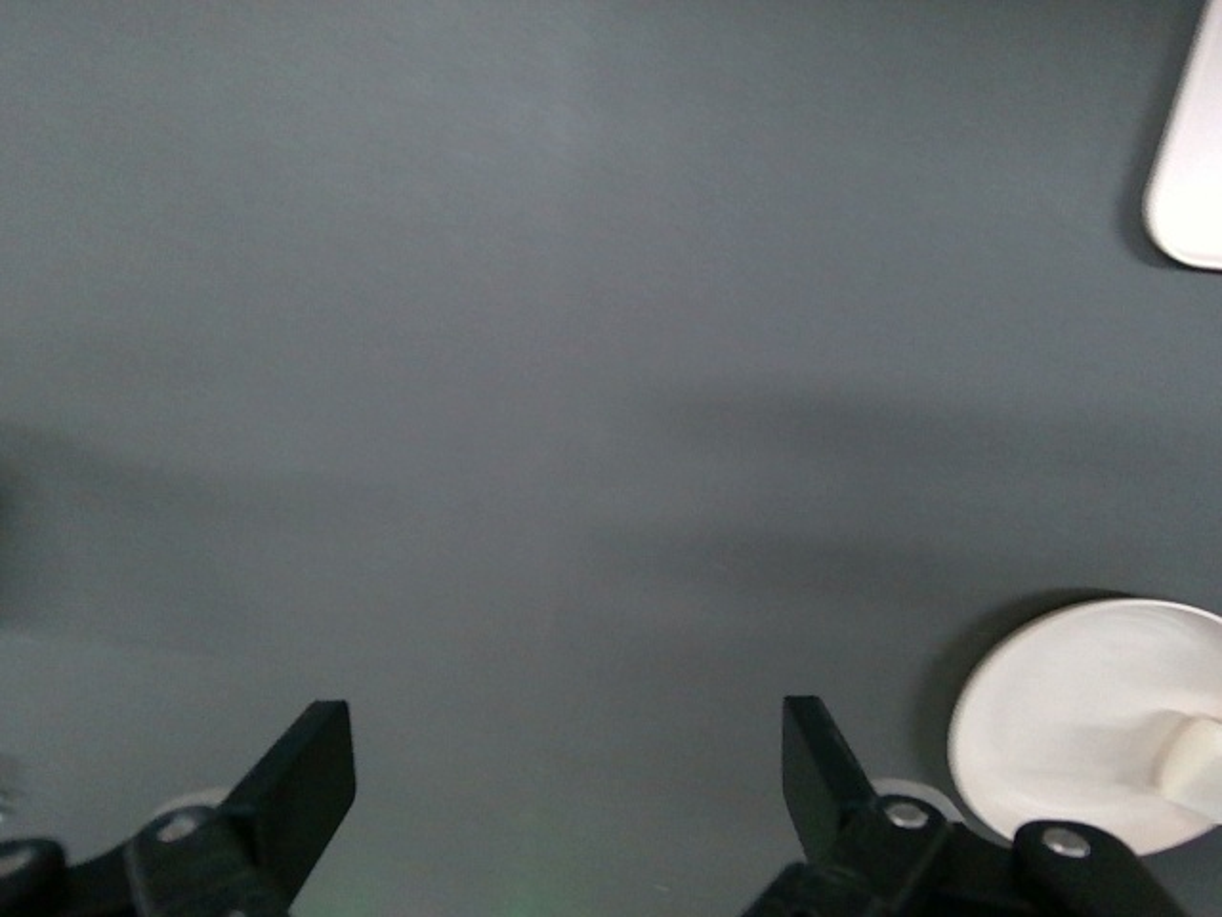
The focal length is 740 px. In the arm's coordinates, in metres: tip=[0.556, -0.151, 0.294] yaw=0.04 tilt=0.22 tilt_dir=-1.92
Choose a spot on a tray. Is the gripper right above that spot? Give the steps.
Tray: at (1194, 165)
Where the gripper would land: (640, 429)
Error right in the picture ≈ 0.289 m
Error up in the picture ≈ 0.144 m
Picture right, in the arm's axes = (cos(yaw), sin(yaw)) = (cos(0.04), sin(0.04)) = (0.999, 0.040)
Picture up, in the arm's axes = (-sin(yaw), cos(yaw)) = (-0.040, 0.999)
Move = error right · picture right + error up · picture up = 0.289 · (0.999, 0.040) + 0.144 · (-0.040, 0.999) = (0.283, 0.155) m
Target = tip + move = (0.556, -0.151) + (0.283, 0.155) = (0.839, 0.004) m
Distance to move = √(0.283² + 0.155²) = 0.323 m
Lined up (within 0.02 m)? 0.323 ≥ 0.02, so no
